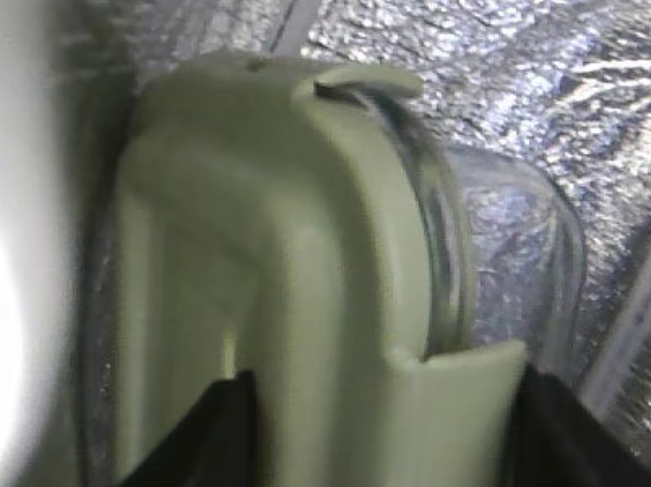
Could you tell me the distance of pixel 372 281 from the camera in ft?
0.326

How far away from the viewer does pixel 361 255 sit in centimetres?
10.1

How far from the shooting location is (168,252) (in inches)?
5.61

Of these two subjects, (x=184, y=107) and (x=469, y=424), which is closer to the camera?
(x=469, y=424)

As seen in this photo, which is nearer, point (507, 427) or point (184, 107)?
point (507, 427)

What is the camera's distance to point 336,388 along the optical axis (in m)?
0.106

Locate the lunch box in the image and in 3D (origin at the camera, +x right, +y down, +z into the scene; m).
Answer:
[336,385], at (0.002, 0.019, 0.106)

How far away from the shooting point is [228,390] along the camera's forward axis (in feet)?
0.358

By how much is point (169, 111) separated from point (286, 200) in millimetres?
42

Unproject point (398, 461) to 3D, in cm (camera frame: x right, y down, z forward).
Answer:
(0.9, 2.8, 10.1)

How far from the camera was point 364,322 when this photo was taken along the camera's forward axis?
0.101 metres

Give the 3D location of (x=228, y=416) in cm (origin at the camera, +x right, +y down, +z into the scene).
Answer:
(-1.2, 2.2, 10.1)

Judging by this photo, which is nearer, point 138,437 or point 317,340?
point 317,340

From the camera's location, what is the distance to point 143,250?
0.149 m

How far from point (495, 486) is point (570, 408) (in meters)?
0.017

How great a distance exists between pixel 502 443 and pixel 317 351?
2.8 cm

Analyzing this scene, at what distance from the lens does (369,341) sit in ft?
0.330

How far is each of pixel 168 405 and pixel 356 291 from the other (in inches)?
2.31
